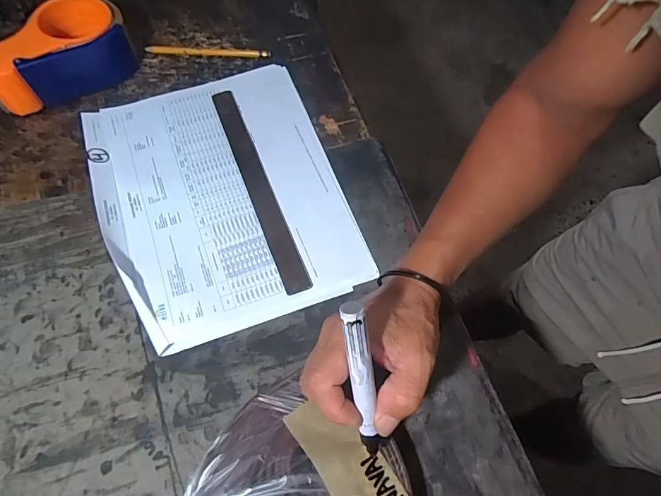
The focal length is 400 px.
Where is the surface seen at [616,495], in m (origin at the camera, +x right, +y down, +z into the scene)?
(0.810, 0.699, 1.120)

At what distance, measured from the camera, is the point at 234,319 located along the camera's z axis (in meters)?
0.36

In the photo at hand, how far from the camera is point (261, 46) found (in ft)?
1.69

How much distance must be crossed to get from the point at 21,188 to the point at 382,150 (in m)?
0.38

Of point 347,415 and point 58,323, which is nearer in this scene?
point 347,415

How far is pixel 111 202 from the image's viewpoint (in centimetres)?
40.7

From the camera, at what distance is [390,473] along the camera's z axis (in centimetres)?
29.3

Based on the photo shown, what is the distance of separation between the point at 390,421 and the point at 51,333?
0.30m

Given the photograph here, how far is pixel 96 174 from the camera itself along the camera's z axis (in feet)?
1.37

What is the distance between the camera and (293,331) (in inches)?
14.20

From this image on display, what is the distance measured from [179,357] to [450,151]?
51.86 inches

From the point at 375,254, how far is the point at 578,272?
0.35 meters

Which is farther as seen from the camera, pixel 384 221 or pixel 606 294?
pixel 606 294

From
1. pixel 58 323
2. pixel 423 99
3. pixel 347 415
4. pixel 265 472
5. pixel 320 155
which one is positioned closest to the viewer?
pixel 347 415

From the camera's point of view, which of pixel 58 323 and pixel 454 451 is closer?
pixel 454 451

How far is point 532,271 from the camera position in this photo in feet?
2.16

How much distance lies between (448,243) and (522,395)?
92.0 cm

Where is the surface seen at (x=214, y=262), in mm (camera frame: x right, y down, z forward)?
(-110, 14, 385)

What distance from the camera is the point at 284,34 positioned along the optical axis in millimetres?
528

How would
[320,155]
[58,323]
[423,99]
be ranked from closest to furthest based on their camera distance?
[58,323] → [320,155] → [423,99]

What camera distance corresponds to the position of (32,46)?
16.81 inches

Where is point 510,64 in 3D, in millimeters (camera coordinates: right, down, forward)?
(766, -780, 1711)

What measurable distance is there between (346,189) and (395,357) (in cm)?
21.3
